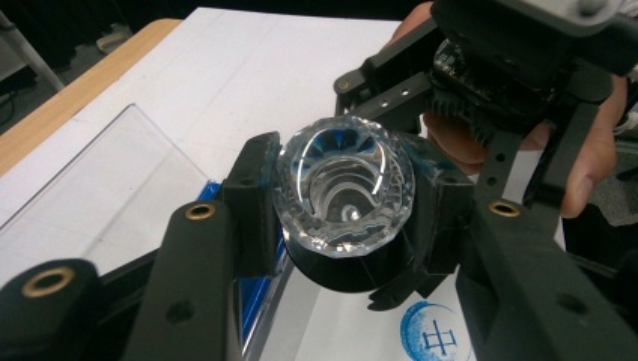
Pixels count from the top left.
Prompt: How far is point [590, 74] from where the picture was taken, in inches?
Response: The camera is 5 inches from point [590, 74].

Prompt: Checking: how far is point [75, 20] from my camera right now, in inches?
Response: About 69 inches from the camera.

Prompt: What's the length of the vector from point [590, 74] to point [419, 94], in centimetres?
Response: Roughly 6 centimetres in a straight line.

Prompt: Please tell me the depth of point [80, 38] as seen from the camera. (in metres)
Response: Looks like 1.83 metres.

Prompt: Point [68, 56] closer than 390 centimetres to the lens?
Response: Yes

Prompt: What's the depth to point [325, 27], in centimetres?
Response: Estimated at 46 centimetres.

